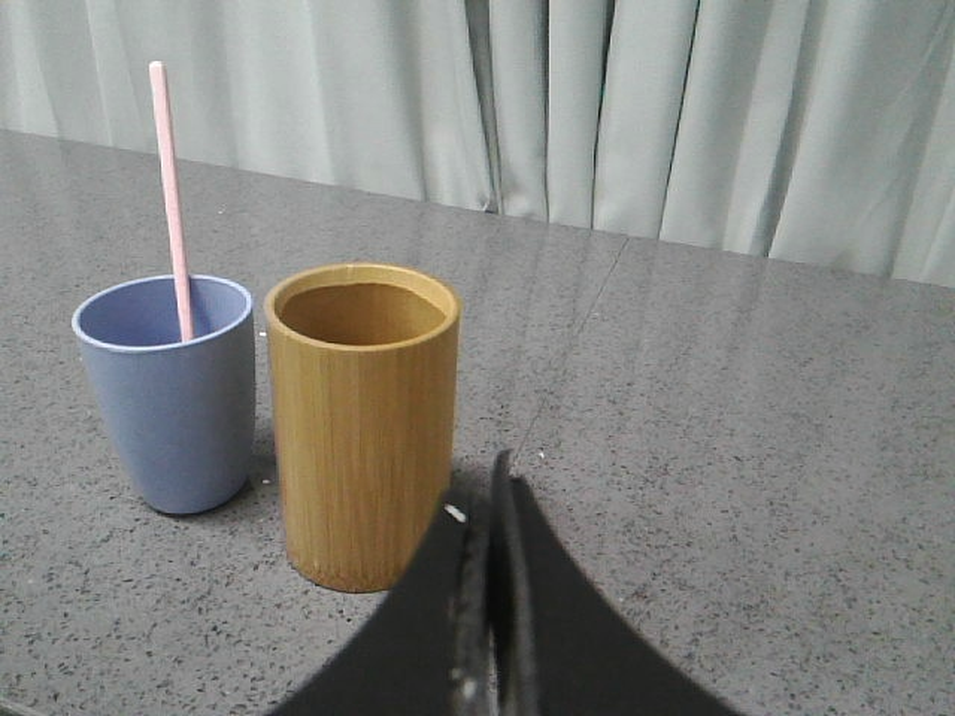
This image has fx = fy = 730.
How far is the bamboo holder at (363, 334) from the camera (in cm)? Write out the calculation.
True span ≈ 15.0 cm
Edge pixels: (363, 264), (363, 591)
Span in the image = 591 - 264 = 327 px
Distance = focal length · true span / span in the image = 730 · 15.0 / 327 = 33.5 cm
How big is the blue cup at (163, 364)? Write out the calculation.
True span ≈ 11.9 cm
Edge pixels: (160, 276), (170, 512)
Span in the image = √((170 - 160)² + (512 - 276)²) = 236 px
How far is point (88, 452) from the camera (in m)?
0.417
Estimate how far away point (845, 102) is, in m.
0.664
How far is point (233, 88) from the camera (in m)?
0.871
